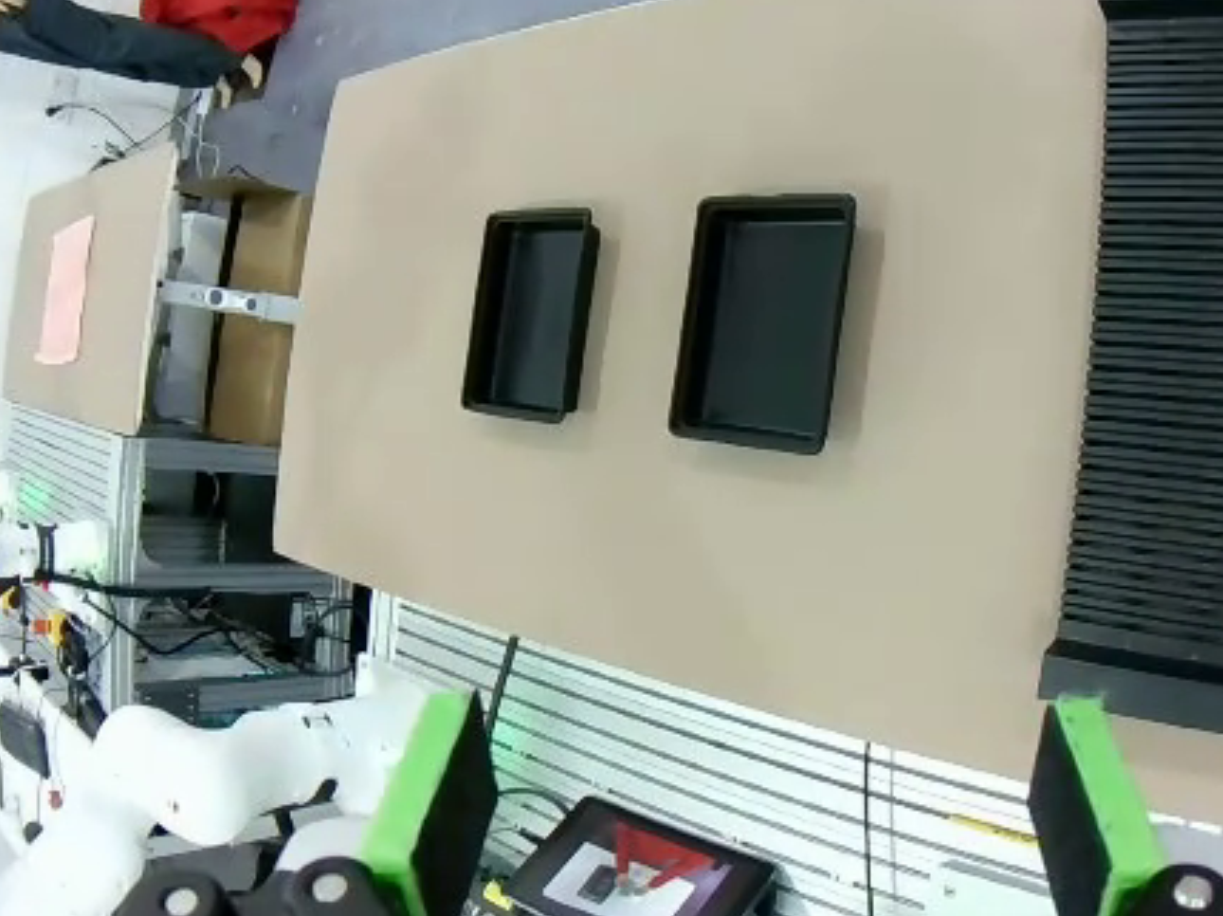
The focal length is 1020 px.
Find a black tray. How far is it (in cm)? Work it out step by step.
Pixel: (769, 254)
Edge pixels: (746, 443), (779, 198)
Apparent span = sqrt((779 - 746)**2 + (443 - 198)**2) = 247 px
Real span ~ 18.9 cm
Distance = focal length * real span / apparent span = 1020 * 18.9 / 247 = 78.0 cm
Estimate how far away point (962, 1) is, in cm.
70.8
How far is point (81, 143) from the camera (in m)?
2.949
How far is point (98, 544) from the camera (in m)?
1.801
